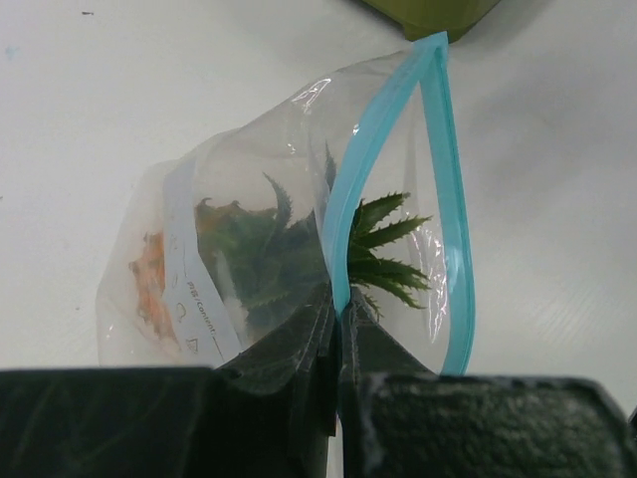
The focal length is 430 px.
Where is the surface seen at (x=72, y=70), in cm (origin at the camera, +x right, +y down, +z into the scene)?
(-23.9, -16.5, 44.2)

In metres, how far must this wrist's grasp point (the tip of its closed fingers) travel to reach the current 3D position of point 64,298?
0.280

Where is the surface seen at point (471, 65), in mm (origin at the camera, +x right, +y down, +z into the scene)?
(167, -189, 458)

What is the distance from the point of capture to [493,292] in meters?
0.347

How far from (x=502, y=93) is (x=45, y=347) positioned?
0.469m

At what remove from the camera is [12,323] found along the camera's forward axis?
0.334 m

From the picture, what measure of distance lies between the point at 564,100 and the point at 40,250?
51.4 cm

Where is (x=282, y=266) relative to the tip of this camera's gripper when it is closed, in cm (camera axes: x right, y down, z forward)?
(-2.0, -0.9, -0.7)

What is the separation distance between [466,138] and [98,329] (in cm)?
35.9

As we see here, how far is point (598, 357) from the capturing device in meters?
0.324

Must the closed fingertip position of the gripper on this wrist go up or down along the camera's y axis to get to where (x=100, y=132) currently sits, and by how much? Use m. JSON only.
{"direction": "up", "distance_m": 0.115}

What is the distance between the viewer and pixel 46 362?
322 mm

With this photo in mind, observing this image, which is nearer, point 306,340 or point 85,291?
point 306,340

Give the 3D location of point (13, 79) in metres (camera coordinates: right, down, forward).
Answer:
(-0.289, -0.152, 0.435)

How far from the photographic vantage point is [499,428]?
0.099ft

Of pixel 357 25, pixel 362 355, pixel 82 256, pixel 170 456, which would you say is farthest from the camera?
pixel 357 25

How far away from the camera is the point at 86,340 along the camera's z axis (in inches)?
12.96

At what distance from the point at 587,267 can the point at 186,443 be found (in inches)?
16.02

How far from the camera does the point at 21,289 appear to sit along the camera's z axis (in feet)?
1.133

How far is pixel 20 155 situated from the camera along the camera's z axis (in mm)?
398

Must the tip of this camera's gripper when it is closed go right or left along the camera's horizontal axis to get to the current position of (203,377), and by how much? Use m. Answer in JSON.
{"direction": "left", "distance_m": 0.018}

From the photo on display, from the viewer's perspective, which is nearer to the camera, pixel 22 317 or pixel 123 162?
pixel 22 317

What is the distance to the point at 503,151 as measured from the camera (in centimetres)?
40.9

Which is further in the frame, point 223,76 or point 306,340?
point 223,76

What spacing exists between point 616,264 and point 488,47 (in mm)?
273

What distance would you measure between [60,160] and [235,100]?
0.535ft

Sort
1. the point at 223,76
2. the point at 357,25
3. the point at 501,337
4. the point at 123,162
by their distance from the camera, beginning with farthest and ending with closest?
the point at 357,25, the point at 223,76, the point at 123,162, the point at 501,337
